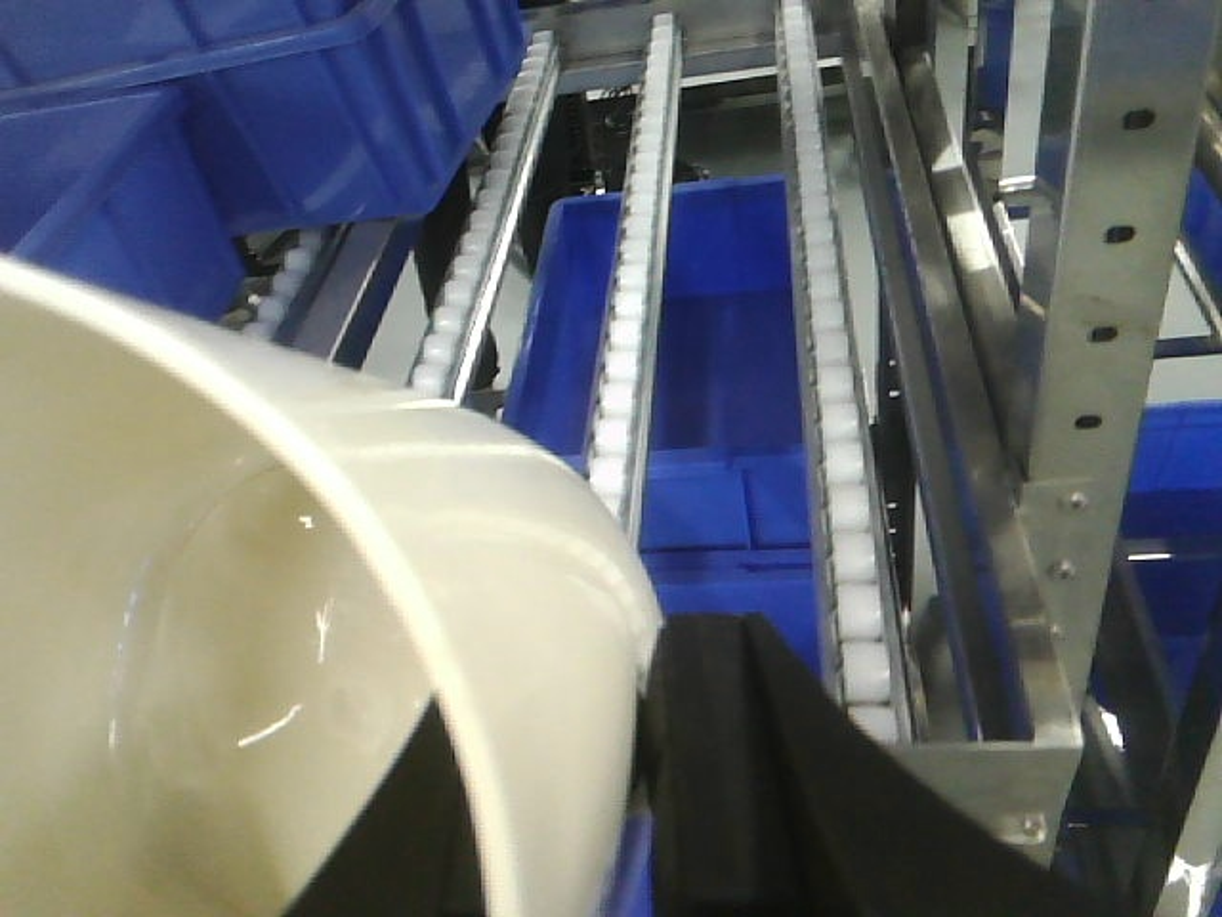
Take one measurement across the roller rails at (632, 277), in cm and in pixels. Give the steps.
Actual span ≈ 4.0 cm
Opposite edges: (612, 276), (662, 280)
Apparent span = sqrt((662 - 612)^2 + (280 - 276)^2) = 50 px
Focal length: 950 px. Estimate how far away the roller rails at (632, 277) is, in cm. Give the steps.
Distance from the camera = focal length * actual span / apparent span = 950 * 4.0 / 50 = 76.0 cm
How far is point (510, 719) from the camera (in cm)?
7.5
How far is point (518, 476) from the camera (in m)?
0.108
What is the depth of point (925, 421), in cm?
59.8
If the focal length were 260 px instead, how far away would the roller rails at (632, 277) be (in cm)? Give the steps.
Distance from the camera = focal length * actual span / apparent span = 260 * 4.0 / 50 = 20.8 cm
